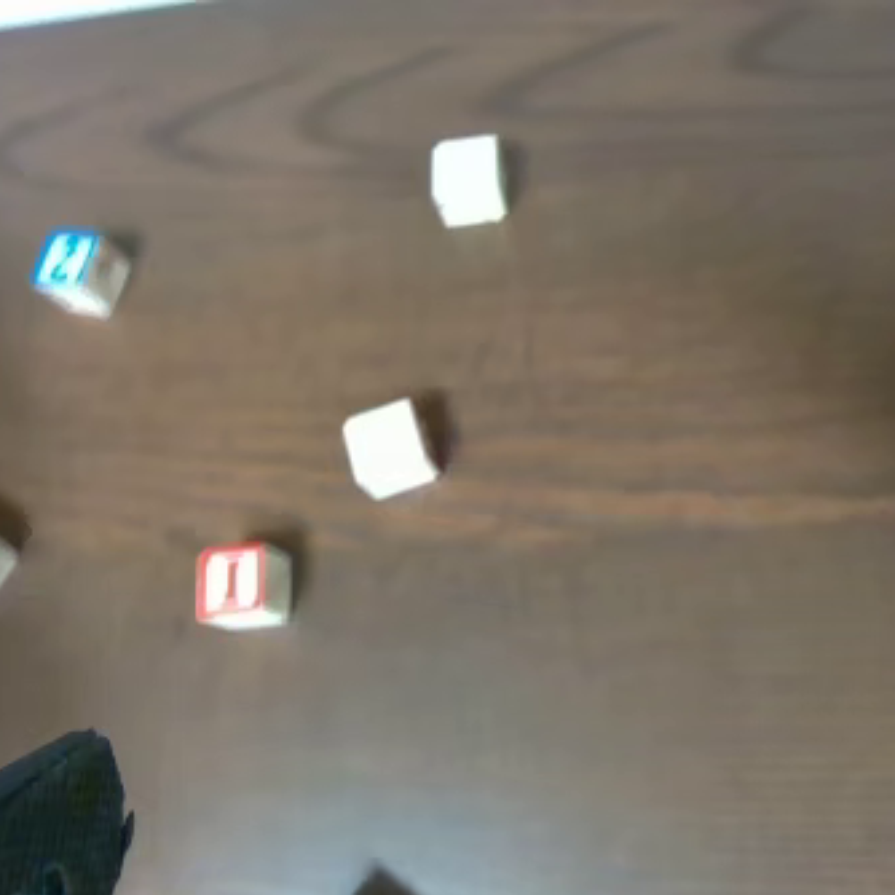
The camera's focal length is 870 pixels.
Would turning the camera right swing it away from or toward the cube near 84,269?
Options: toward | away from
away from
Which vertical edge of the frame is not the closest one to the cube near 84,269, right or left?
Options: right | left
right
